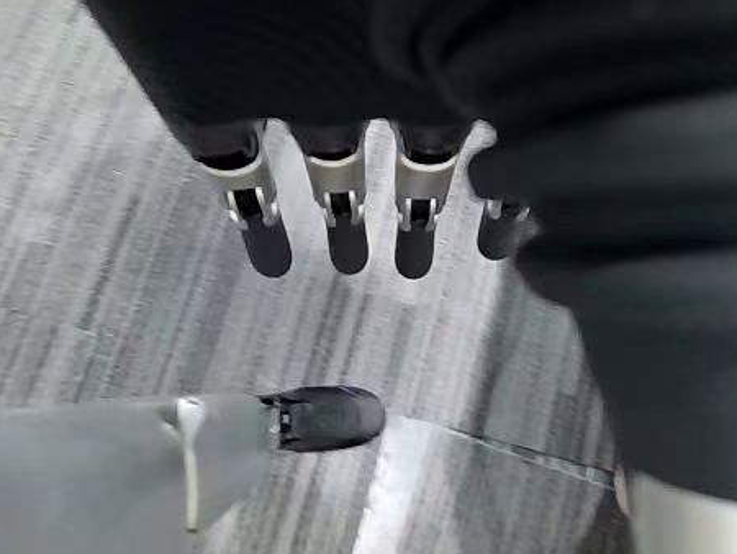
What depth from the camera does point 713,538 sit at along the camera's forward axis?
0.06 metres

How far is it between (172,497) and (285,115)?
0.15 meters

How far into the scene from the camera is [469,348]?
52.8 centimetres

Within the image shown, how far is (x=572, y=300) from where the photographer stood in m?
0.07

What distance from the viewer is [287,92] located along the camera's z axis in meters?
0.08

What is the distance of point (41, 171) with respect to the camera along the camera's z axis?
1.664 ft

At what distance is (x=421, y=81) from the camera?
73 millimetres

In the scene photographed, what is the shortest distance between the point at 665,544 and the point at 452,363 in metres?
0.46

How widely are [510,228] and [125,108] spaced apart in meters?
0.50

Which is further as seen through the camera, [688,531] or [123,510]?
[123,510]

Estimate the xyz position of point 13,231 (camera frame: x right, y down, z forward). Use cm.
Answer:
(-34.4, -4.2, 49.1)

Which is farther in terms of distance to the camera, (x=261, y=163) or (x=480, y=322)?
(x=480, y=322)

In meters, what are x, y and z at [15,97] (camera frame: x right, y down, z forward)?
(-0.355, -0.179, 0.520)

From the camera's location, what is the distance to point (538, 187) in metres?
0.06

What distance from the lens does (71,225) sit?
50.0cm

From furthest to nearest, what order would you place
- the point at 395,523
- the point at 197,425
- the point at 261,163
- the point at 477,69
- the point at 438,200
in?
1. the point at 395,523
2. the point at 197,425
3. the point at 438,200
4. the point at 261,163
5. the point at 477,69

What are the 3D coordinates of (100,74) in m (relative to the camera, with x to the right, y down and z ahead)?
(-0.278, -0.209, 0.538)

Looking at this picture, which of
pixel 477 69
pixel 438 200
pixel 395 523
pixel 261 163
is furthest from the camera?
pixel 395 523

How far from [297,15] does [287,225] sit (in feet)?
1.55

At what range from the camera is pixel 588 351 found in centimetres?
6.8

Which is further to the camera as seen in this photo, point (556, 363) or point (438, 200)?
point (556, 363)

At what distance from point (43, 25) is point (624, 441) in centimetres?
66.6

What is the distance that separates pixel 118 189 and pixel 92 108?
0.09 meters
